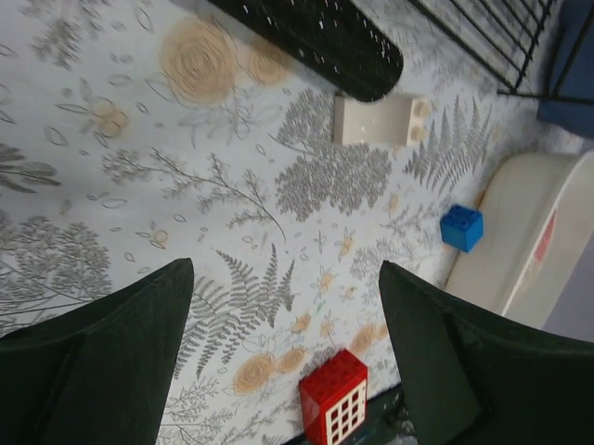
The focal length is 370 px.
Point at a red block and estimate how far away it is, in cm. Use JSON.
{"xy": [332, 393], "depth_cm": 33.6}
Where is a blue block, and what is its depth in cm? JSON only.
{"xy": [460, 224], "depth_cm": 38.8}
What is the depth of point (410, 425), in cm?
60.7
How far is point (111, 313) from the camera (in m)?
0.089
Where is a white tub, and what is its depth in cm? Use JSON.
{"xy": [536, 206], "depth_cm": 38.4}
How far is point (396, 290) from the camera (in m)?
0.127
